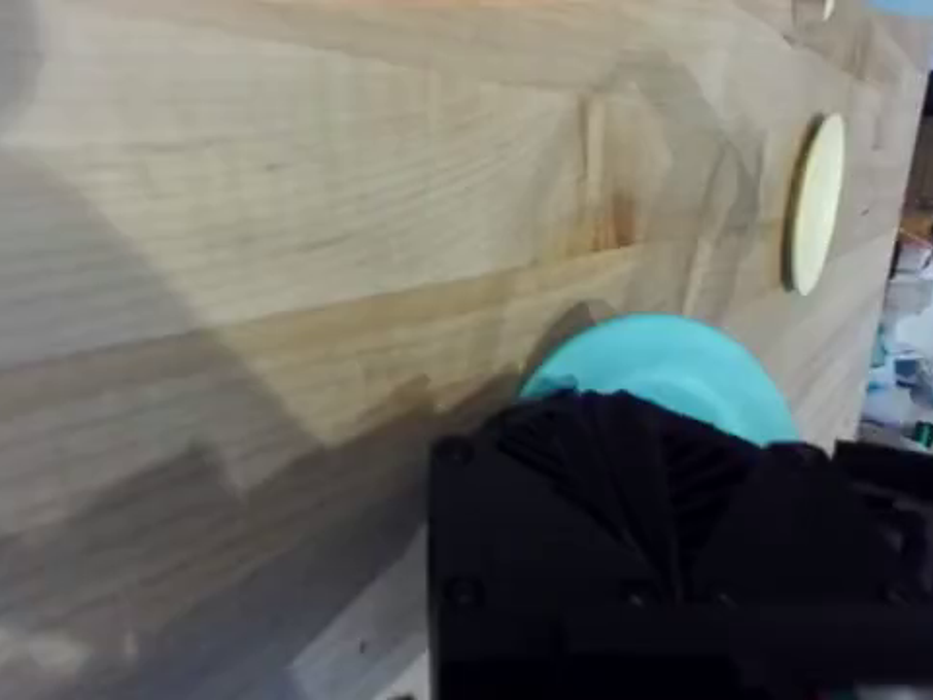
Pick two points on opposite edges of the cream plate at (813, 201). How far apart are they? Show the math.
Physical size ≈ 11.0 cm
Opposite edges: (799, 291), (832, 116)
Size in the image = √((832 − 799)² + (291 − 116)²) = 178 px
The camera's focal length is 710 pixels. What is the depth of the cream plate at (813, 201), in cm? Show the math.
Depth = focal length × physical size / size in the image = 710 × 11.0 / 178 = 43.9 cm
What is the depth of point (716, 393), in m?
0.207
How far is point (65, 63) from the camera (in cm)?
9.1
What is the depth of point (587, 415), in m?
0.176
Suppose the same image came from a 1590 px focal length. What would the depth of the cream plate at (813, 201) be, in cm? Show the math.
Depth = focal length × physical size / size in the image = 1590 × 11.0 / 178 = 98.3 cm
